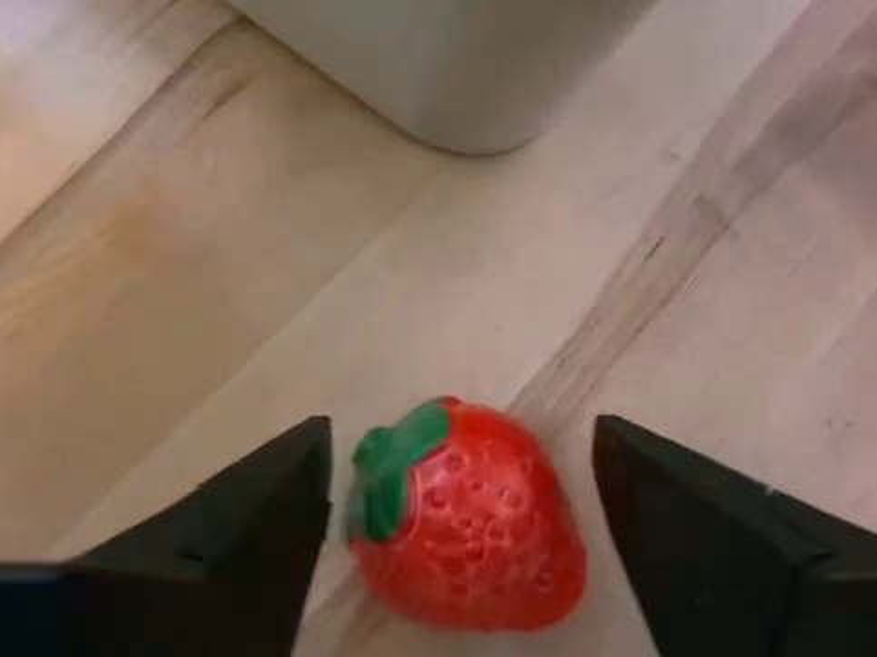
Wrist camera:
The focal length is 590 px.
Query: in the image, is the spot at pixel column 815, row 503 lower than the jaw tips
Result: Yep
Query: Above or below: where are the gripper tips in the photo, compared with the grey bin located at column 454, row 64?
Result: Below
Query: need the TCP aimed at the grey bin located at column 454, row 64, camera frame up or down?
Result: Up
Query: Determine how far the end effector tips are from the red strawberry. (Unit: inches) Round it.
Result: 1 in
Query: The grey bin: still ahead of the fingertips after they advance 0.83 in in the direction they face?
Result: Nope
